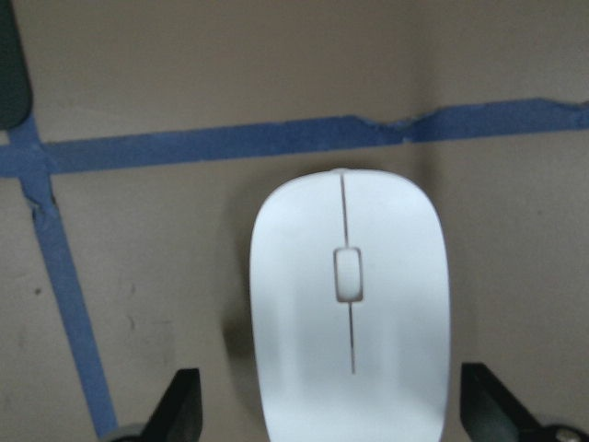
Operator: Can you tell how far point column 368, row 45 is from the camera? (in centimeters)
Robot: Maybe 11.9 centimeters.
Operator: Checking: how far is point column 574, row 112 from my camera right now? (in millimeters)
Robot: Estimated at 123 millimeters.
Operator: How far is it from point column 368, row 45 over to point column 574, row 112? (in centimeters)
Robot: About 6.3 centimeters apart.
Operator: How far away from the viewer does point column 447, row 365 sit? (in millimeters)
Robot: Its depth is about 125 millimeters.
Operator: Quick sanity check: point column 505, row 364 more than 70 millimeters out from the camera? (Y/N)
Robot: Y.
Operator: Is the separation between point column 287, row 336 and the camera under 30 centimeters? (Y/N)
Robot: Y.
